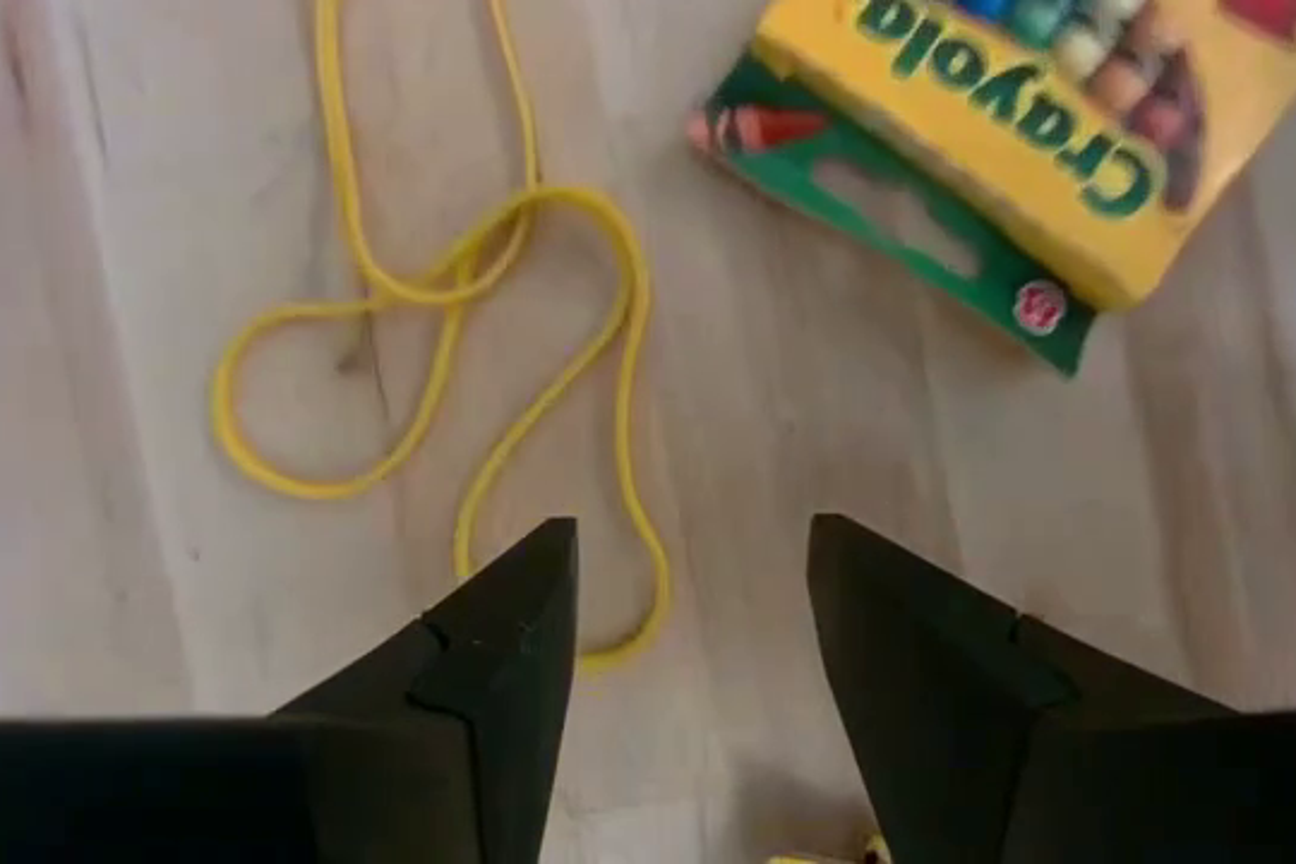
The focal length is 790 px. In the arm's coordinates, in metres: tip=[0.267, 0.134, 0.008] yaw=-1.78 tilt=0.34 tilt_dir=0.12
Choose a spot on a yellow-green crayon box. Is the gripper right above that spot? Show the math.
Yellow-green crayon box: at (1086, 109)
Where the gripper would land: (715, 538)
Gap right in the image ~ 0.053 m
Gap up in the image ~ 0.064 m
Image right, in the arm's axes = (cos(yaw), sin(yaw)) = (cos(-1.78), sin(-1.78)) = (-0.208, -0.978)
Image up, in the arm's axes = (-sin(yaw), cos(yaw)) = (0.978, -0.208)
Move = gap right * image right + gap up * image up = 0.053 * (-0.208, -0.978) + 0.064 * (0.978, -0.208) = (0.052, -0.065) m
Goal = tip + move = (0.267, 0.134) + (0.052, -0.065) = (0.319, 0.069) m
Length of the move = sqrt(0.052**2 + (-0.065)**2) = 0.083 m
Lined up (within 0.02 m)? 0.083 >= 0.02, so no
